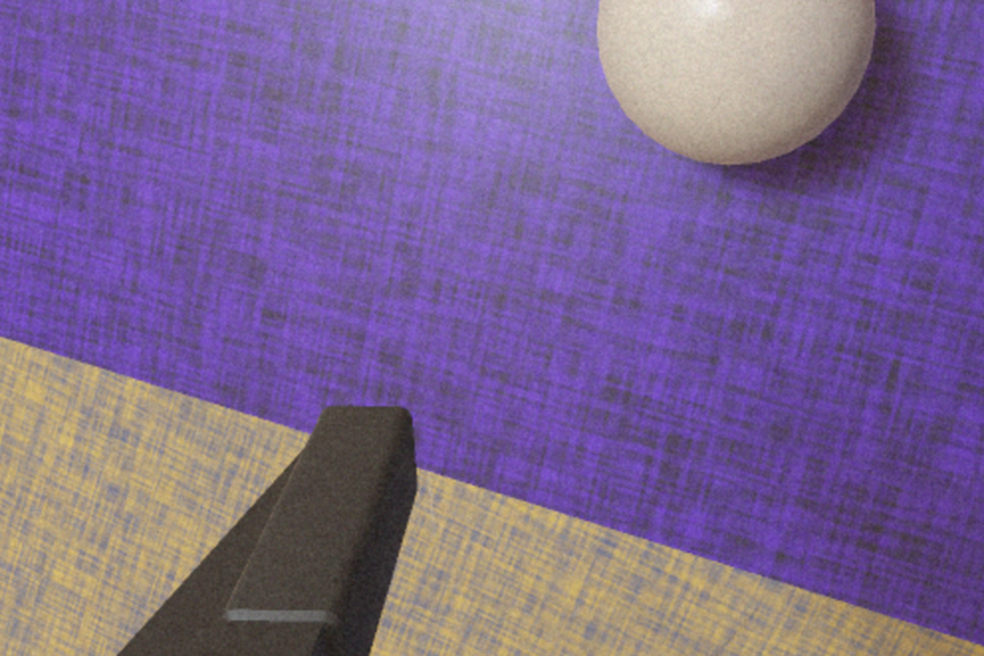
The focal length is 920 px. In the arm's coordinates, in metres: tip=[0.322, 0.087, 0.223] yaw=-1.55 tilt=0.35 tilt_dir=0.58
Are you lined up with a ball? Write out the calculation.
Ball: at (737, 22)
Going straight down, the gripper lands at: (797, 263)
Error right in the image: about -0.014 m
Error up in the image: about 0.051 m
Image right, in the arm's axes = (cos(yaw), sin(yaw)) = (cos(-1.55), sin(-1.55)) = (0.021, -1.000)
Image up, in the arm's axes = (-sin(yaw), cos(yaw)) = (1.000, 0.021)
Move = error right * image right + error up * image up = -0.014 * (0.021, -1.000) + 0.051 * (1.000, 0.021) = (0.051, 0.015) m
Goal = tip + move = (0.322, 0.087) + (0.051, 0.015) = (0.373, 0.102) m
Distance to move = sqrt(0.051^2 + 0.015^2) = 0.053 m
Lined up (within 0.02 m)? 0.053 >= 0.02, so no
